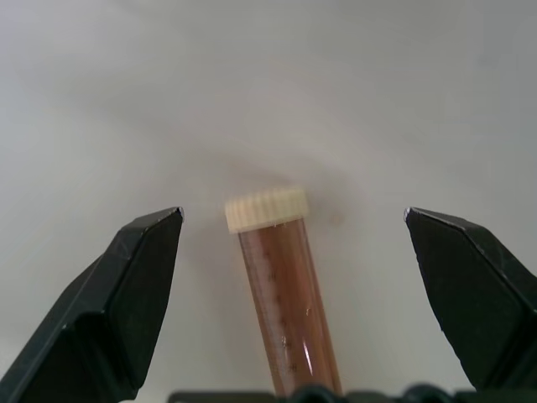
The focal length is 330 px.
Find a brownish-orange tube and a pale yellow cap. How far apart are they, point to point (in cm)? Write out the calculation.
Brownish-orange tube: pixel (267, 222), depth ≈ 12.2 cm
Pale yellow cap: pixel (277, 206), depth ≈ 12.2 cm
Difference across the image ≈ 0.7 cm
Depth difference = 12.2 - 12.2 = 0.0 cm
Total distance = √(difference across the image² + depth difference²) = √(0.7² + 0.0²) = 0.7 cm
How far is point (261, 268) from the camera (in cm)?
12.5
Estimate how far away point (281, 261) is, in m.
0.123
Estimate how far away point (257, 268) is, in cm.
12.5
